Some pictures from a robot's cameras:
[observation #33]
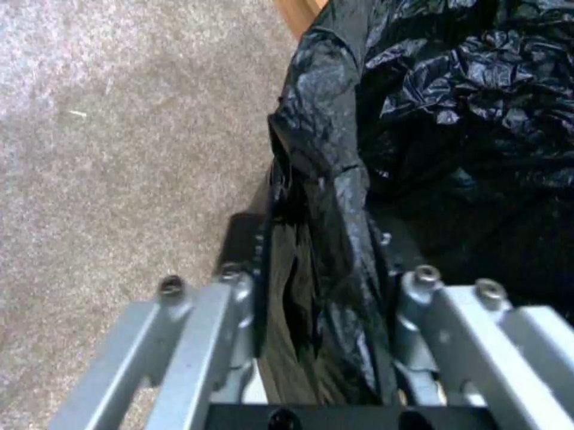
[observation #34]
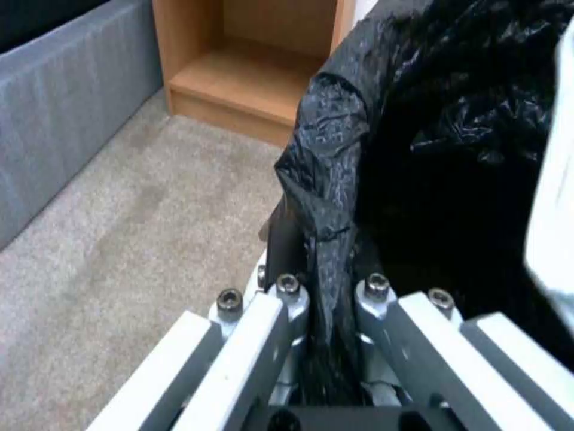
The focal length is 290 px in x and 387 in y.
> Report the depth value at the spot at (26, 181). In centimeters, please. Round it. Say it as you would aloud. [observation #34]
forty-seven centimetres
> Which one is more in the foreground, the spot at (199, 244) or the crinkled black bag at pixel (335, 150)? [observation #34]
the crinkled black bag at pixel (335, 150)
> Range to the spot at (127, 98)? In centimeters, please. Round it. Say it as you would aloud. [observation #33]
thirty-two centimetres
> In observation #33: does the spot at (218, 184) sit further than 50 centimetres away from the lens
nope
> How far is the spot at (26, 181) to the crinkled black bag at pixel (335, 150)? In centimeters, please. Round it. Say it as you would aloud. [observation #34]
fifty-seven centimetres
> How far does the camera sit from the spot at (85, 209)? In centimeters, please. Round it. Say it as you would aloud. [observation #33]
twenty-seven centimetres
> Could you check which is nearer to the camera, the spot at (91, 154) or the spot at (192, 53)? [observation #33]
the spot at (91, 154)
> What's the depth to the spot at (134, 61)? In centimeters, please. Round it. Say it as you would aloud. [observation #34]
sixty-seven centimetres
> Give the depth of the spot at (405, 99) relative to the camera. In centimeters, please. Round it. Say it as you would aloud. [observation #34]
eighteen centimetres
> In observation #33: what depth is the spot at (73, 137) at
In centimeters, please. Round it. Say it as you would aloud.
twenty-eight centimetres
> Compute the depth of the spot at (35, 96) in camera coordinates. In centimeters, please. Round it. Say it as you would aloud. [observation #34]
forty-six centimetres
